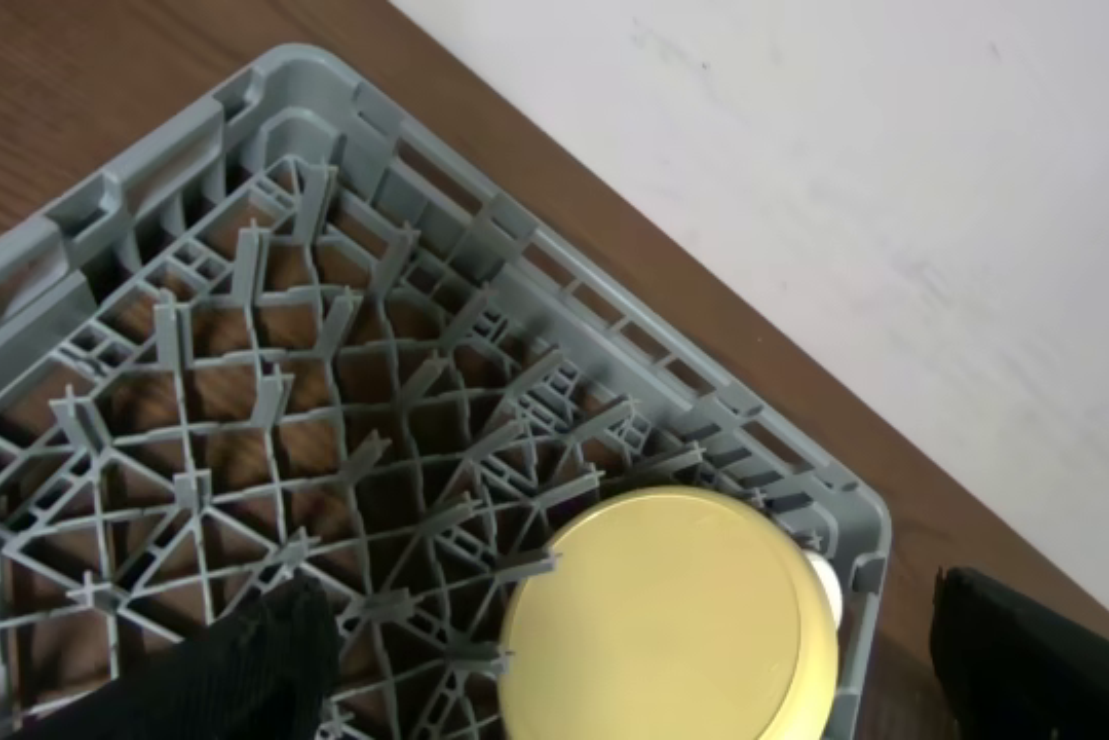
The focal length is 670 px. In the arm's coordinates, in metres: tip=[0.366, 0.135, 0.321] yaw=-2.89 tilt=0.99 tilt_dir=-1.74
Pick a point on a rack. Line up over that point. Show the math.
Rack: at (272, 473)
Spot straight below the gripper: (297, 643)
Offset right in the picture ≈ -0.029 m
Offset up in the picture ≈ 0.086 m
Picture right, in the arm's axes = (cos(yaw), sin(yaw)) = (cos(-2.89), sin(-2.89)) = (-0.969, -0.249)
Picture up, in the arm's axes = (-sin(yaw), cos(yaw)) = (0.249, -0.969)
Move = offset right × picture right + offset up × picture up = -0.029 × (-0.969, -0.249) + 0.086 × (0.249, -0.969) = (0.050, -0.076) m
Goal = tip + move = (0.366, 0.135) + (0.050, -0.076) = (0.416, 0.059) m
Length of the move = √(0.050² + (-0.076)²) = 0.091 m
Lined up before the move (within 0.02 m)? 0.091 ≥ 0.02, so no
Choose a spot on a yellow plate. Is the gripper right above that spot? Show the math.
Yellow plate: at (662, 615)
Spot straight below the gripper: (297, 643)
Offset right in the picture ≈ 0.158 m
Offset up in the picture ≈ 0.015 m
Picture right, in the arm's axes = (cos(yaw), sin(yaw)) = (cos(-2.89), sin(-2.89)) = (-0.969, -0.249)
Picture up, in the arm's axes = (-sin(yaw), cos(yaw)) = (0.249, -0.969)
Move = offset right × picture right + offset up × picture up = 0.158 × (-0.969, -0.249) + 0.015 × (0.249, -0.969) = (-0.149, -0.054) m
Goal = tip + move = (0.366, 0.135) + (-0.149, -0.054) = (0.217, 0.081) m
Length of the move = √((-0.149)² + (-0.054)²) = 0.158 m
Lined up (within 0.02 m)? 0.158 ≥ 0.02, so no
